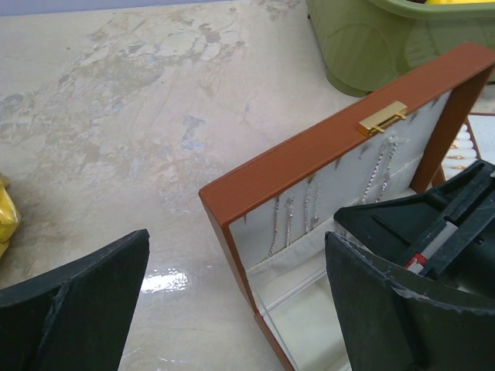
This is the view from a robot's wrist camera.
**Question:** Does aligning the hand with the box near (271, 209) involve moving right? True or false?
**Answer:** true

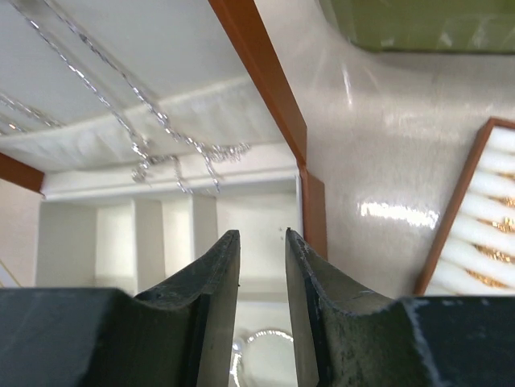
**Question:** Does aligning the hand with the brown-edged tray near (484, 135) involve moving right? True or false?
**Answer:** true

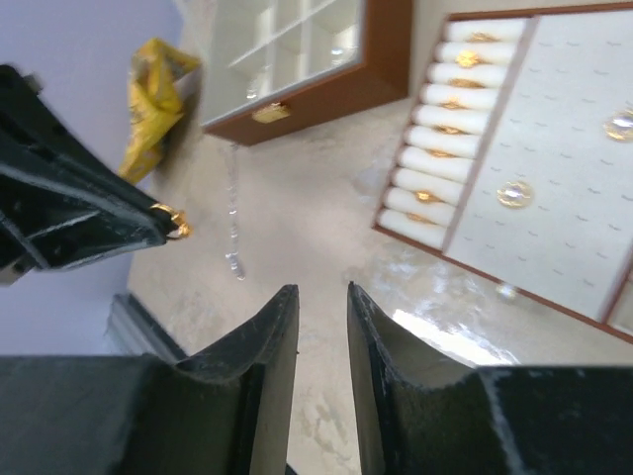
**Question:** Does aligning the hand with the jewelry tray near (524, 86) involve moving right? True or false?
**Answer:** true

